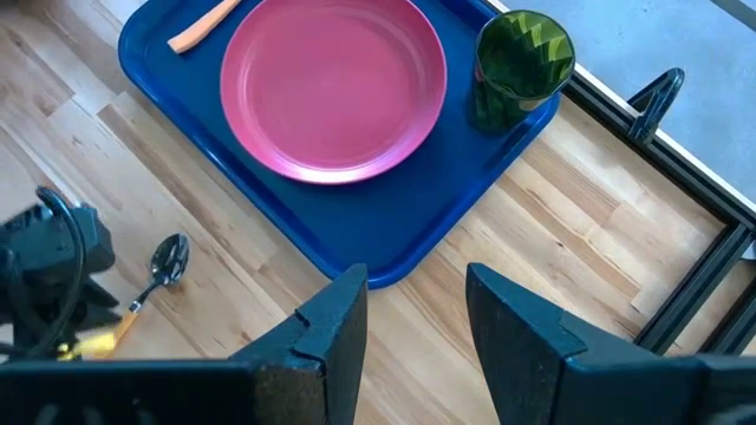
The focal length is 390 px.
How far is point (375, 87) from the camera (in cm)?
45.1
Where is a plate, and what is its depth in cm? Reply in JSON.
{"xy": [334, 69], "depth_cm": 45.6}
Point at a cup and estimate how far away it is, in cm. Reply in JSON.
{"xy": [523, 45], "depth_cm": 37.1}
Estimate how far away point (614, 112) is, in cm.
44.0
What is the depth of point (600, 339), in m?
0.065
